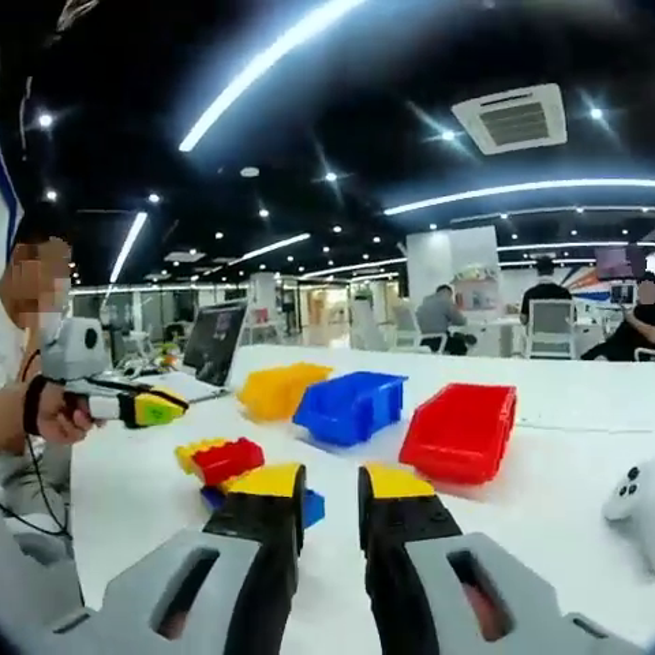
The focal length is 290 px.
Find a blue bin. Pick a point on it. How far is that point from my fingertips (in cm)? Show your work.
Where the fingertips would meet: at (355, 447), depth ≈ 12.8 cm
Blue bin: at (335, 403), depth ≈ 50.5 cm
Ahead = object depth - fingertip depth = 50.5 - 12.8 = 37.7 cm
Right of the fingertips ≈ -0.5 cm
Down from the fingertips ≈ 7.7 cm
Distance = √(ahead² + right² + down²) = √(37.7² + (-0.5)² + 7.7²) = 38.5 cm
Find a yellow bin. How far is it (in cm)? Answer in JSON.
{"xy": [272, 395], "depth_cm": 51.9}
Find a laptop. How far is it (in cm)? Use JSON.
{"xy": [210, 347], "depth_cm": 81.1}
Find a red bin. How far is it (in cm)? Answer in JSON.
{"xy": [459, 430], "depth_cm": 38.8}
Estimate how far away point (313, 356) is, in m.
1.260
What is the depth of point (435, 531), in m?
0.061
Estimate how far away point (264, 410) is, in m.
0.516
